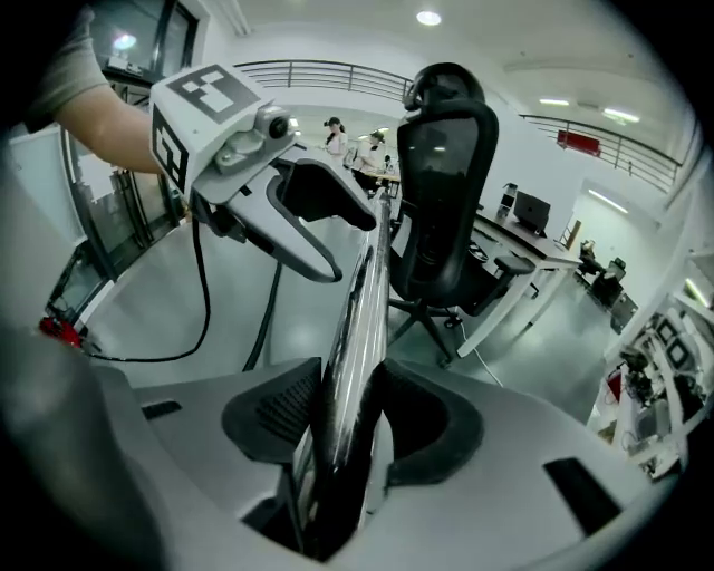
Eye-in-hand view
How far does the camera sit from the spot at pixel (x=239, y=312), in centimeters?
104.1 centimeters

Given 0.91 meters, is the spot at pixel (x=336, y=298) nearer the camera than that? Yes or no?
No

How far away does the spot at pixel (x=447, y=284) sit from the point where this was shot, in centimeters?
52.4 centimeters

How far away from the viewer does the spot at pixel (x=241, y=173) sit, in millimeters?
102 millimeters

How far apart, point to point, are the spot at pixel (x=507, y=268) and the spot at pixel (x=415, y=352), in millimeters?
699 millimeters

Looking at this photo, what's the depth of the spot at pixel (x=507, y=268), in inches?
17.7 inches

